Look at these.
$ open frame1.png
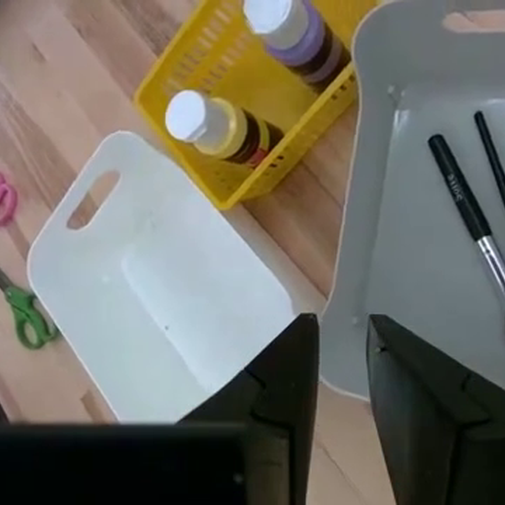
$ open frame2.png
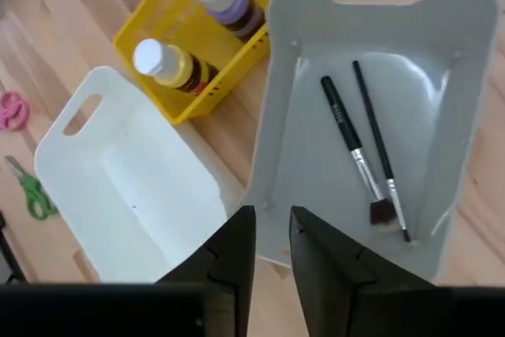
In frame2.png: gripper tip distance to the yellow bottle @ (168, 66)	0.179 m
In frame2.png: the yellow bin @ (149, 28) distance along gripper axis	0.250 m
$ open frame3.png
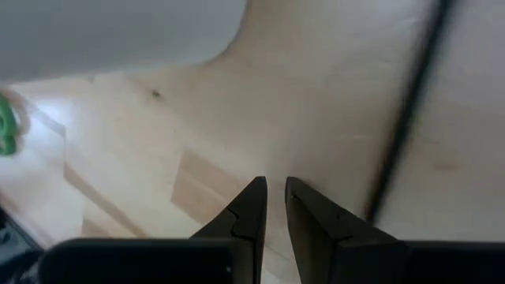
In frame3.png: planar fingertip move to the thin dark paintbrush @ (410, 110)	0.044 m right, then 0.036 m up
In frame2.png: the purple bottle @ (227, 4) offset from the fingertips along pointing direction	0.162 m
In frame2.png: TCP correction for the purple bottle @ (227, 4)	0.022 m left, then 0.083 m up
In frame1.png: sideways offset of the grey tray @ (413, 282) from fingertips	0.061 m right
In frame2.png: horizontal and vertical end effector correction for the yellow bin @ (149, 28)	0.105 m left, then 0.070 m up
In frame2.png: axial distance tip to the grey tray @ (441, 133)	0.143 m
